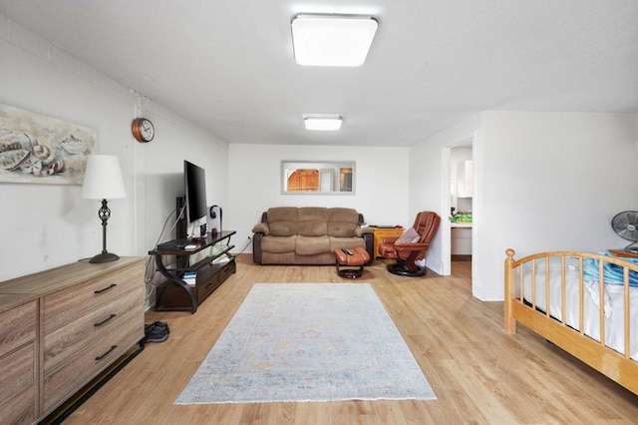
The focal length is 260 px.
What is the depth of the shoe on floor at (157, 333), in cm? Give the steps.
Edges: (144, 332), (170, 332)
Real span ≈ 22.4 cm
Span in pixels = 170 - 144 = 26 px
Distance from the camera = focal length * real span / span in pixels = 260 * 22.4 / 26 = 224.0 cm
